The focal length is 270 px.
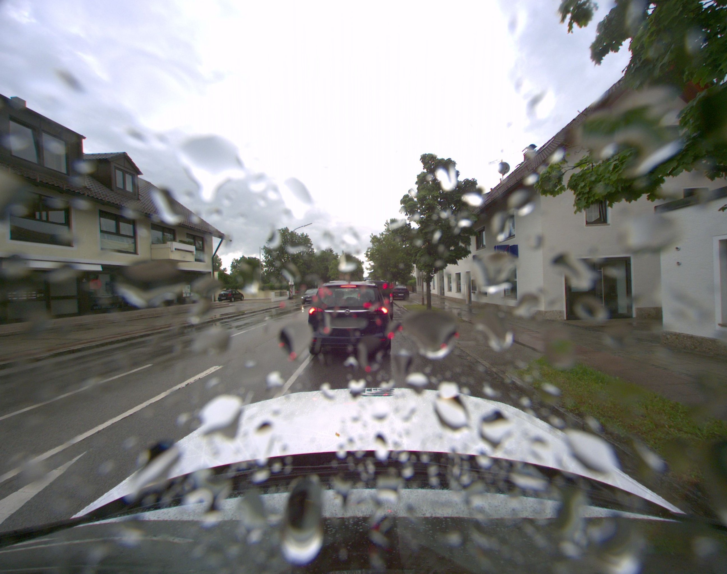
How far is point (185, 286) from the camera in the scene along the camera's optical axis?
68.3 ft

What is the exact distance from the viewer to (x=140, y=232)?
17.0 meters

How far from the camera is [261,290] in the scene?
119 feet

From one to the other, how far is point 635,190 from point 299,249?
4548 centimetres

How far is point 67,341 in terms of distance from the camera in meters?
8.76

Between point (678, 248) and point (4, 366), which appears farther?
point (4, 366)

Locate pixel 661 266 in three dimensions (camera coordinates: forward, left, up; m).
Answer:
(6.03, -6.50, 0.41)

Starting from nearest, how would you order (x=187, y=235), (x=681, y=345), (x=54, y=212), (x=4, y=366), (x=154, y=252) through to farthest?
(x=681, y=345), (x=4, y=366), (x=54, y=212), (x=154, y=252), (x=187, y=235)

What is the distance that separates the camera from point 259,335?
8741 millimetres

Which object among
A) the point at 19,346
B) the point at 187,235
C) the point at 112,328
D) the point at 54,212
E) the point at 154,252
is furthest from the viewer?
the point at 187,235

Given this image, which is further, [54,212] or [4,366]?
[54,212]

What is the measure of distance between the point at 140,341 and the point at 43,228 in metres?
10.7

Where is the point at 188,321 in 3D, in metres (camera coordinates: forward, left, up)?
(13.81, 9.17, -1.82)

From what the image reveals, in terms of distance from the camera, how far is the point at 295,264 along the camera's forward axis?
140 feet

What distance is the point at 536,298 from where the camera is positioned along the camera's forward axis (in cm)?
1097

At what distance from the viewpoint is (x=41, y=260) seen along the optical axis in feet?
39.3

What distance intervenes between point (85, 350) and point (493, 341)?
1144 centimetres

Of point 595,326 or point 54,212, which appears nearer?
point 595,326

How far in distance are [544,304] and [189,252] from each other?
22.1m

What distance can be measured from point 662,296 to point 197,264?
2639 centimetres

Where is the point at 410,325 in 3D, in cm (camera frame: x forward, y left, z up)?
(1044, -161, -151)

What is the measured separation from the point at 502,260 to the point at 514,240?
1.56 metres

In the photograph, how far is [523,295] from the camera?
12.0 m
